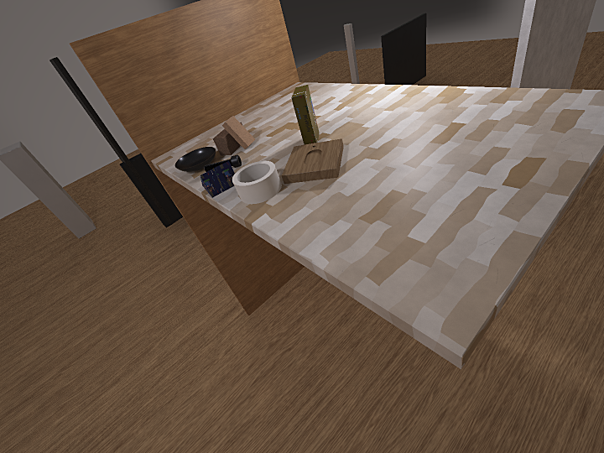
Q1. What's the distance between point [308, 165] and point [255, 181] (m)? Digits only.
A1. 0.127

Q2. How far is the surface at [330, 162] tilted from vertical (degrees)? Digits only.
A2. 90

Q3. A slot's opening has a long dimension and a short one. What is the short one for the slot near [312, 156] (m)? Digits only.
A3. 0.037

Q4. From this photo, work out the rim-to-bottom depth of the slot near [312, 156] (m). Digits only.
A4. 0.005

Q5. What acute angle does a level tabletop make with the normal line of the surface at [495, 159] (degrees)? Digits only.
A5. 90

